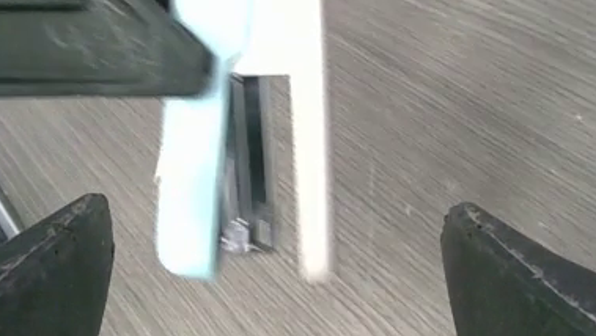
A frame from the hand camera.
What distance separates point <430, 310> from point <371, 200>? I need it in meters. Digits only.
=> 0.060
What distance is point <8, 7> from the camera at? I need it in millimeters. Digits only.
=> 164
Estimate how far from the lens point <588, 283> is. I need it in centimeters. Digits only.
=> 9.7
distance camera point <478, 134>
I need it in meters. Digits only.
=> 0.312
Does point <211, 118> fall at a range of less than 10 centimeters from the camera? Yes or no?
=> No.
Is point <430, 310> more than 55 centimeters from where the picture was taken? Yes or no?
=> No.
